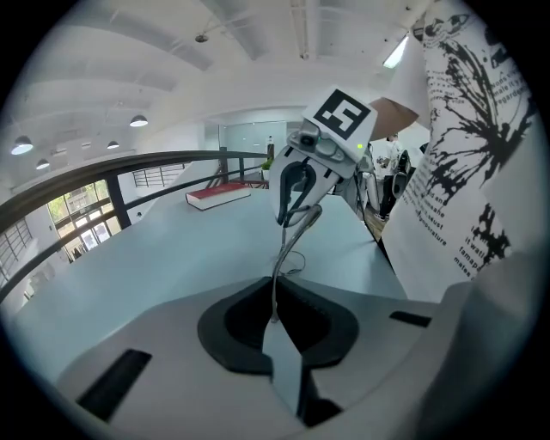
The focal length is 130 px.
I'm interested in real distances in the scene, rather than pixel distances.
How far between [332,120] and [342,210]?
1.575 ft

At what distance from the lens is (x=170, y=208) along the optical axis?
51.7 centimetres

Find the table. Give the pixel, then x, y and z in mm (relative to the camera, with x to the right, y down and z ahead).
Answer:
(155, 258), at (-282, 103, 237)

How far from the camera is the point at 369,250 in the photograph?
0.926 feet

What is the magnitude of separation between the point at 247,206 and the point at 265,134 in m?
5.34

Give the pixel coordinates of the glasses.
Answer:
(283, 254)

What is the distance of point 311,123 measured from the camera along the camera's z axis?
141mm

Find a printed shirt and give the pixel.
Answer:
(481,155)

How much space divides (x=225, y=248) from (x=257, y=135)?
5.68m

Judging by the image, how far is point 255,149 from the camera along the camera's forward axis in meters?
5.06

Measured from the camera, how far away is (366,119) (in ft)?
0.36

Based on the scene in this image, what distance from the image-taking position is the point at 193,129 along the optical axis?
3.37 meters

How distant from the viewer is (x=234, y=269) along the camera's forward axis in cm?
23.8

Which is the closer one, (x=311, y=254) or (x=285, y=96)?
(x=311, y=254)

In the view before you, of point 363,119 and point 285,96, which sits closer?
point 363,119

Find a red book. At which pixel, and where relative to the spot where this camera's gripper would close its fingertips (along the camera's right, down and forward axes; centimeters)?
(220, 197), offset (-24.2, -13.2, 42.9)

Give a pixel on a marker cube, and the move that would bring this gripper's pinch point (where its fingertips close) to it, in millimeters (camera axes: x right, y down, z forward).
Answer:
(339, 115), offset (71, -174, 13)

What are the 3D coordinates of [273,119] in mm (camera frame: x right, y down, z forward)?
(-13, -3781, 4446)

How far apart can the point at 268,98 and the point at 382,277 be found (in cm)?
402.5

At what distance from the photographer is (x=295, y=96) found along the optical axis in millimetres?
2519

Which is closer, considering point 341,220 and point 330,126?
point 330,126

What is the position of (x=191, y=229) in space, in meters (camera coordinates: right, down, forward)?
(-0.259, 0.043, 0.364)
